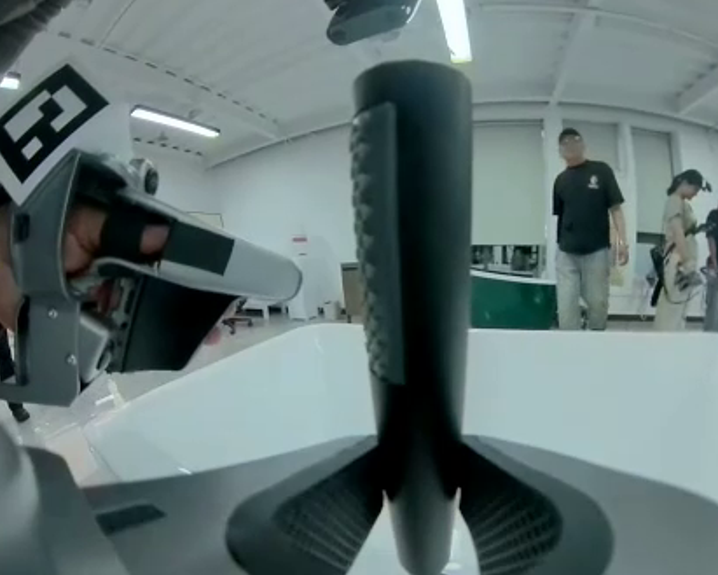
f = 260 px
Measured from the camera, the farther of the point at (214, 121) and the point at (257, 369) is the point at (214, 121).
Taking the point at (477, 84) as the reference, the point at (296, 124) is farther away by 111 cm.
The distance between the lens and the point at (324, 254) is 379 cm.
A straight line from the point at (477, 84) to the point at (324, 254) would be 292 cm long.
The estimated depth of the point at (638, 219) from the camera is 201 cm.
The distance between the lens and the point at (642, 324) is 193 cm.
